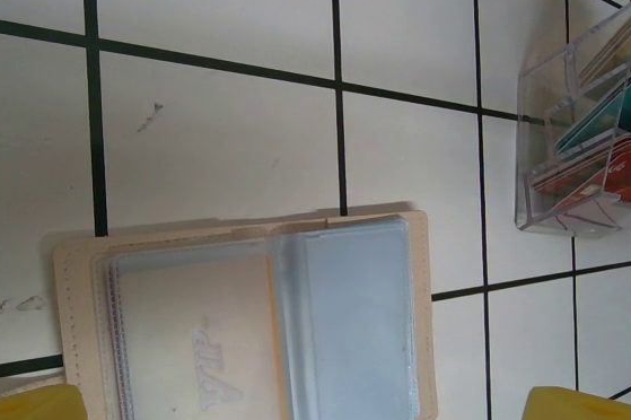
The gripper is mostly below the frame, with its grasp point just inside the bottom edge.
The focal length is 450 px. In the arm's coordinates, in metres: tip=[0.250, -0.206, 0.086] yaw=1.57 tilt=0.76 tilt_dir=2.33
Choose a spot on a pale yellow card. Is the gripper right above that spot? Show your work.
Pale yellow card: pixel (193, 366)
Going straight down, the gripper lands at: (186, 349)
Gap right in the image ~ 0.002 m
Gap up in the image ~ -0.006 m
Image right, in the arm's axes = (cos(yaw), sin(yaw)) = (cos(1.57), sin(1.57)) = (0.001, 1.000)
Image up, in the arm's axes = (-sin(yaw), cos(yaw)) = (-1.000, 0.001)
Move = gap right * image right + gap up * image up = 0.002 * (0.001, 1.000) + (-0.006) * (-1.000, 0.001) = (0.006, 0.002) m
Target = tip + move = (0.250, -0.206) + (0.006, 0.002) = (0.256, -0.204) m
Length of the move = sqrt(0.006**2 + 0.002**2) = 0.006 m
Lined up (within 0.02 m)? 0.006 < 0.02, so yes
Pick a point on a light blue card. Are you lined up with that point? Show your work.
Light blue card: pixel (357, 332)
Going straight down, the gripper lands at: (186, 349)
Gap right in the image ~ 0.074 m
Gap up in the image ~ 0.000 m
Image right, in the arm's axes = (cos(yaw), sin(yaw)) = (cos(1.57), sin(1.57)) = (0.001, 1.000)
Image up, in the arm's axes = (-sin(yaw), cos(yaw)) = (-1.000, 0.001)
Move = gap right * image right + gap up * image up = 0.074 * (0.001, 1.000) + 0.000 * (-1.000, 0.001) = (0.000, 0.074) m
Target = tip + move = (0.250, -0.206) + (0.000, 0.074) = (0.250, -0.132) m
Length of the move = sqrt(0.000**2 + 0.074**2) = 0.074 m
Lined up (within 0.02 m)? 0.074 >= 0.02, so no
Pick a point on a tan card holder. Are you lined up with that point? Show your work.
Tan card holder: pixel (80, 309)
Going straight down, the gripper lands at: (186, 349)
Gap right in the image ~ -0.033 m
Gap up in the image ~ 0.015 m
Image right, in the arm's axes = (cos(yaw), sin(yaw)) = (cos(1.57), sin(1.57)) = (0.001, 1.000)
Image up, in the arm's axes = (-sin(yaw), cos(yaw)) = (-1.000, 0.001)
Move = gap right * image right + gap up * image up = -0.033 * (0.001, 1.000) + 0.015 * (-1.000, 0.001) = (-0.015, -0.033) m
Target = tip + move = (0.250, -0.206) + (-0.015, -0.033) = (0.235, -0.239) m
Length of the move = sqrt((-0.015)**2 + (-0.033)**2) = 0.036 m
Lined up (within 0.02 m)? 0.036 >= 0.02, so no
